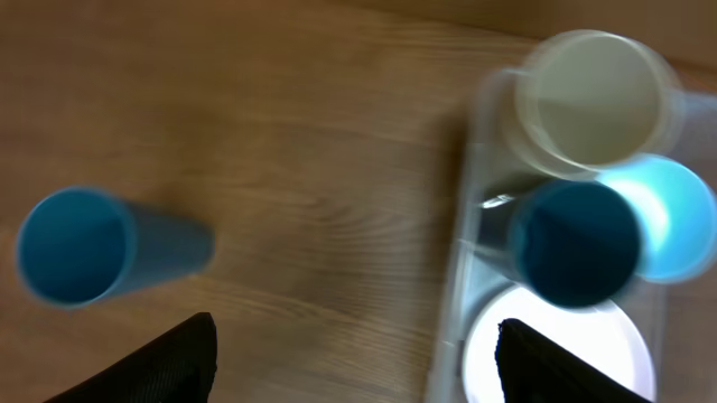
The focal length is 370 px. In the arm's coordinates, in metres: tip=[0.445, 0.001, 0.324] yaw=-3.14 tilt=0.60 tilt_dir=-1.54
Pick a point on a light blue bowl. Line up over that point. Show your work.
Light blue bowl: at (668, 195)
Spot straight below the gripper: (363, 271)
Gap right in the image ≈ 0.317 m
Gap up in the image ≈ 0.083 m
Image right, in the arm's axes = (cos(yaw), sin(yaw)) = (cos(-3.14), sin(-3.14)) = (-1.000, -0.002)
Image up, in the arm's axes = (-sin(yaw), cos(yaw)) = (0.002, -1.000)
Move = gap right × image right + gap up × image up = 0.317 × (-1.000, -0.002) + 0.083 × (0.002, -1.000) = (-0.317, -0.084) m
Target = tip + move = (0.445, 0.001) + (-0.317, -0.084) = (0.128, -0.083) m
Length of the move = √((-0.317)² + (-0.084)²) = 0.328 m
Lined up before the move (within 0.02 m)? 0.328 ≥ 0.02, so no
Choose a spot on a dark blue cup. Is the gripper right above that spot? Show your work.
Dark blue cup: at (103, 247)
Spot straight below the gripper: (363, 271)
Gap right in the image ≈ -0.243 m
Gap up in the image ≈ 0.022 m
Image right, in the arm's axes = (cos(yaw), sin(yaw)) = (cos(-3.14), sin(-3.14)) = (-1.000, -0.002)
Image up, in the arm's axes = (-sin(yaw), cos(yaw)) = (0.002, -1.000)
Move = gap right × image right + gap up × image up = -0.243 × (-1.000, -0.002) + 0.022 × (0.002, -1.000) = (0.243, -0.022) m
Target = tip + move = (0.445, 0.001) + (0.243, -0.022) = (0.688, -0.021) m
Length of the move = √(0.243² + (-0.022)²) = 0.244 m
Lined up (within 0.02 m)? 0.244 ≥ 0.02, so no
